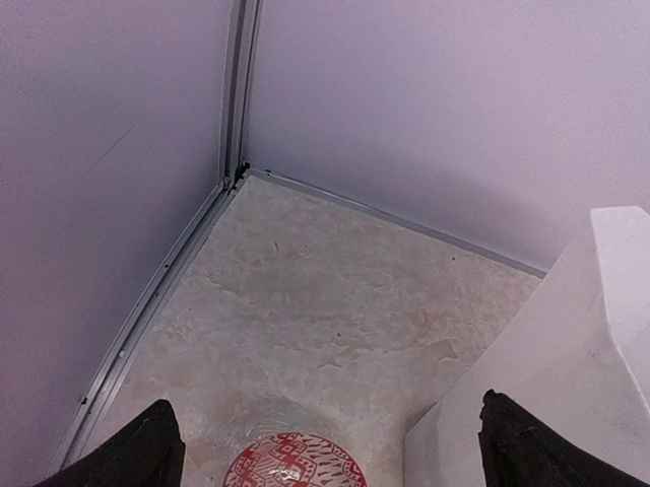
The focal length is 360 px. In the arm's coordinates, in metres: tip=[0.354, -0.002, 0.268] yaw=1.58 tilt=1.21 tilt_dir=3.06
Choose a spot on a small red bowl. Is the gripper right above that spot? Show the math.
Small red bowl: pixel (293, 462)
Where the gripper would land: (265, 482)
Gap right in the image: about 0.019 m
Gap up in the image: about 0.017 m
Image right, in the arm's axes = (cos(yaw), sin(yaw)) = (cos(1.58), sin(1.58)) = (-0.009, 1.000)
Image up, in the arm's axes = (-sin(yaw), cos(yaw)) = (-1.000, -0.009)
Move = gap right * image right + gap up * image up = 0.019 * (-0.009, 1.000) + 0.017 * (-1.000, -0.009) = (-0.017, 0.019) m
Target = tip + move = (0.354, -0.002) + (-0.017, 0.019) = (0.337, 0.017) m
Length of the move = sqrt((-0.017)^2 + 0.019^2) = 0.025 m
Lined up (within 0.02 m)? 0.025 >= 0.02, so no
